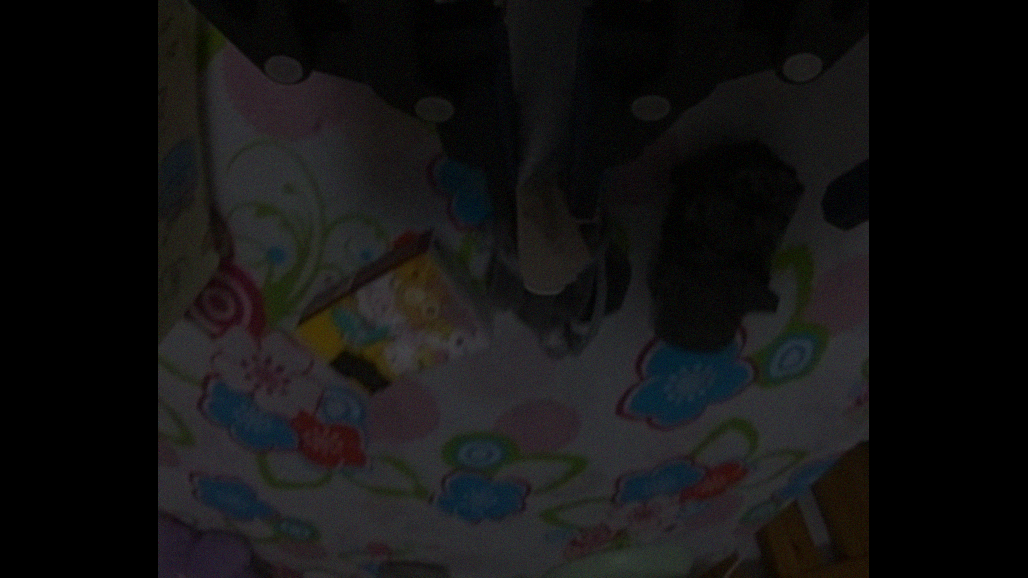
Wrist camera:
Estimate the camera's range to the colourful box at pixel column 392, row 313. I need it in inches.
roughly 7.5 inches
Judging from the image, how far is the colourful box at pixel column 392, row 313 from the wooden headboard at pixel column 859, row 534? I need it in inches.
roughly 34.3 inches
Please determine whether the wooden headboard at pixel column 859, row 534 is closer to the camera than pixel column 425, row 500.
no
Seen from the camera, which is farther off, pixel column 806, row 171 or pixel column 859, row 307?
pixel column 859, row 307
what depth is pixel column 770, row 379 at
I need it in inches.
roughly 10.7 inches
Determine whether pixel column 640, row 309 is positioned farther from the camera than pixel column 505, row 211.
yes
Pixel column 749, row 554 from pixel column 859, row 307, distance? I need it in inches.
roughly 22.2 inches
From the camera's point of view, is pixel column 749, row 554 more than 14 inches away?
yes
